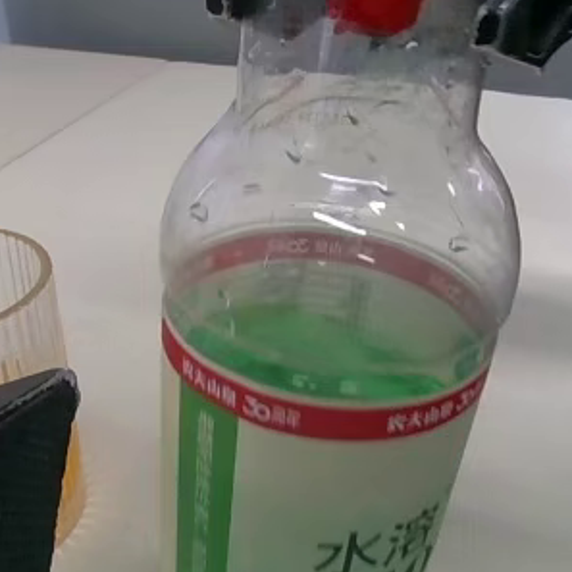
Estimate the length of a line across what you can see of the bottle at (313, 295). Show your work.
Actual span ≈ 6.5 cm
Edge pixels: (165, 293), (514, 298)
Span in the image = sqrt((514 - 165)^2 + (298 - 293)^2) = 349 px
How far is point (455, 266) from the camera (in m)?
0.132
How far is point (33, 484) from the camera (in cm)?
8.3
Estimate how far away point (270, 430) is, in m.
0.138
